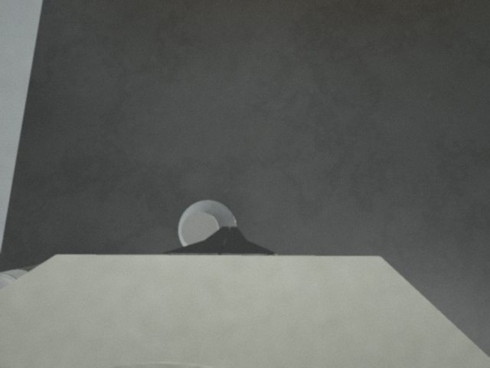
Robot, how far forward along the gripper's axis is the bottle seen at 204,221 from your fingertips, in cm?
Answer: 7.1
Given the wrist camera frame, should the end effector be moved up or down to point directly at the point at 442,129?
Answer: up
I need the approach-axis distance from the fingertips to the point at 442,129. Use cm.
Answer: 29.5
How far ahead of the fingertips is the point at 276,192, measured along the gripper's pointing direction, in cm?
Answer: 24.7
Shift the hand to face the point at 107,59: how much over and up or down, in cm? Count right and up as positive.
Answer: (-22.4, 17.1)
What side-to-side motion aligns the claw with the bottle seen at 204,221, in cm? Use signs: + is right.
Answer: -2.7
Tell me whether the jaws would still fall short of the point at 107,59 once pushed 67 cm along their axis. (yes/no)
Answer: no
